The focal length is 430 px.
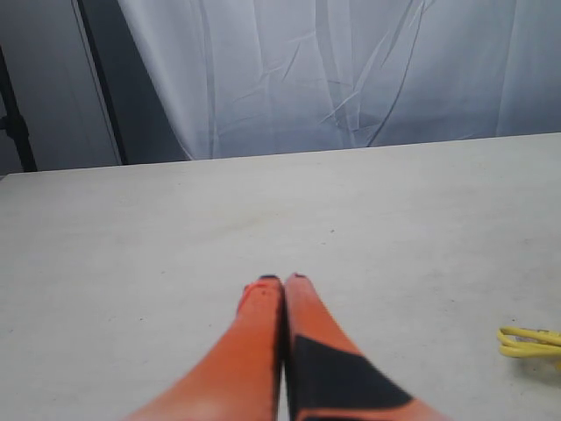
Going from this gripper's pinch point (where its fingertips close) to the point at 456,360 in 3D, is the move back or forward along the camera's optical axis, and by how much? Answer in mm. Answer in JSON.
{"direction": "forward", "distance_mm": 208}

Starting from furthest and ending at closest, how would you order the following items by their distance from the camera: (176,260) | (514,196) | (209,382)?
(514,196) > (176,260) > (209,382)

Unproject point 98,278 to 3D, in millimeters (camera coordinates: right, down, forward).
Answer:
(-188, 91, 452)

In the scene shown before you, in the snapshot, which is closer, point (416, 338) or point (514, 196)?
point (416, 338)

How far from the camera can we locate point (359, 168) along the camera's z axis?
634 millimetres

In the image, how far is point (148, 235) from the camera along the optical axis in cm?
51.8

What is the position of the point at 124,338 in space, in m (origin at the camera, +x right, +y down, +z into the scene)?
(-0.134, 0.127, 0.376)

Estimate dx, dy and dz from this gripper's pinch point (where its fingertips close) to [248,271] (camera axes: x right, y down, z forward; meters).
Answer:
(-0.033, 0.051, 0.322)

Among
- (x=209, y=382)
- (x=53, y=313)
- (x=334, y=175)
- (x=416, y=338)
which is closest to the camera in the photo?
(x=209, y=382)

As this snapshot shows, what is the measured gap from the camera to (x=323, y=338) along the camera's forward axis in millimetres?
83

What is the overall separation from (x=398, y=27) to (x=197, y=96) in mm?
352

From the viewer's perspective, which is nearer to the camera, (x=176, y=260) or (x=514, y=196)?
(x=176, y=260)

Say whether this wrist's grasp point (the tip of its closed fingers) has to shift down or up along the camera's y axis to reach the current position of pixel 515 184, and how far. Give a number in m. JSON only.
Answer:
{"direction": "up", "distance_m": 0.040}

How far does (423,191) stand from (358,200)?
0.281ft

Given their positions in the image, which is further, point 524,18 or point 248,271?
point 524,18

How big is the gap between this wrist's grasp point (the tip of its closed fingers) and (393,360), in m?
0.249

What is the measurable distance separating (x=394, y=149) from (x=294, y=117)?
0.191 metres

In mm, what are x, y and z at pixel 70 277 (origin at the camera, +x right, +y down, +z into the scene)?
(-219, 91, 457)

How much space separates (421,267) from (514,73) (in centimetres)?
49.5

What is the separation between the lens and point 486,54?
28.62 inches

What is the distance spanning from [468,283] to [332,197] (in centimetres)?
20.8

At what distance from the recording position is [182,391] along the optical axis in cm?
6.6

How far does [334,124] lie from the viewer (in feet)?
2.563

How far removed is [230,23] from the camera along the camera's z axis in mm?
698

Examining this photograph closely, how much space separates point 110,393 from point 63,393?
1.45 inches

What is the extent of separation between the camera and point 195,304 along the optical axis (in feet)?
1.326

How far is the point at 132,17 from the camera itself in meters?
0.689
